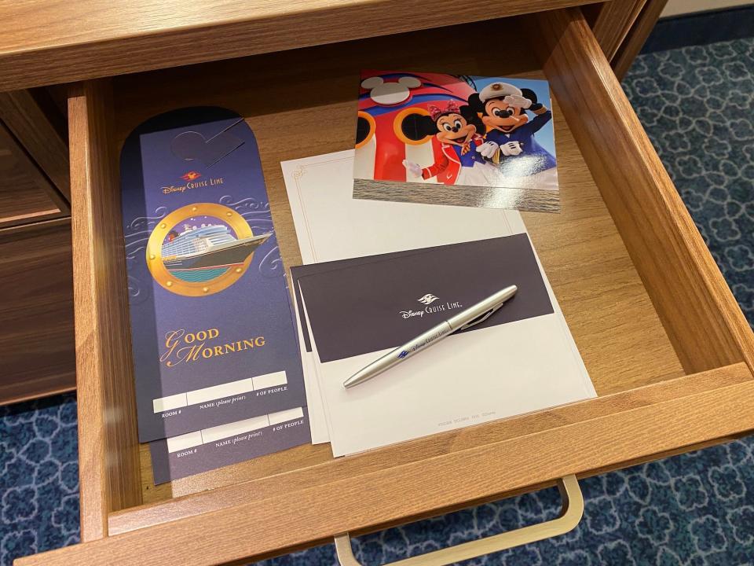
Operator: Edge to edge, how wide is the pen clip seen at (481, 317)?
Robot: 5 mm
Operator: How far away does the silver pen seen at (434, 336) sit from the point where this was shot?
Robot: 629 mm
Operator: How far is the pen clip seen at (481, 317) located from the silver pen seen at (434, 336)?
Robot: 39 mm
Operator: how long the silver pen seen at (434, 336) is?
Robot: 138 mm
